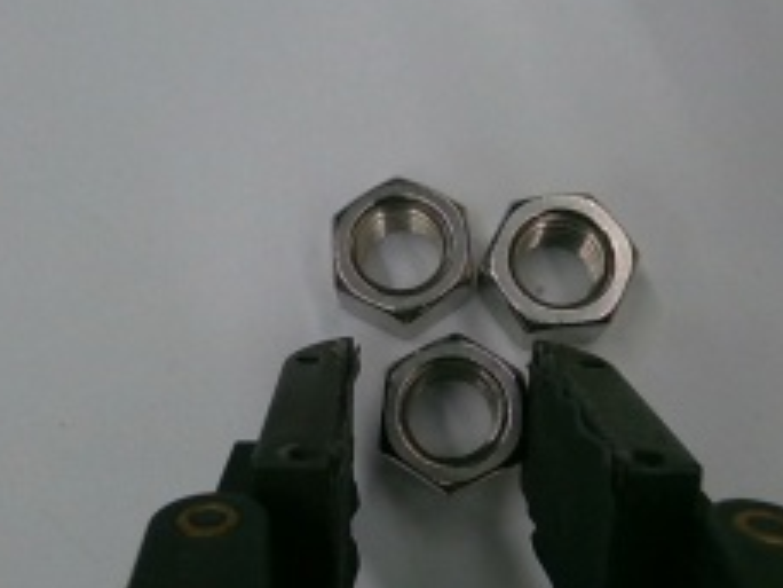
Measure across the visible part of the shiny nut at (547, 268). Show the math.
Physical size: about 2.2 cm
Edge pixels: (485, 268), (633, 268)
Apparent size = 633 - 485 = 148 px
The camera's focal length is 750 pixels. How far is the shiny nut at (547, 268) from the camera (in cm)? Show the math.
Depth = focal length * physical size / apparent size = 750 * 2.2 / 148 = 11.1 cm
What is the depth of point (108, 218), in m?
0.13
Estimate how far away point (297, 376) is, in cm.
8.9
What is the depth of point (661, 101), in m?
0.12
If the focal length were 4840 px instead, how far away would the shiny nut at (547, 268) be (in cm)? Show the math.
Depth = focal length * physical size / apparent size = 4840 * 2.2 / 148 = 71.9 cm
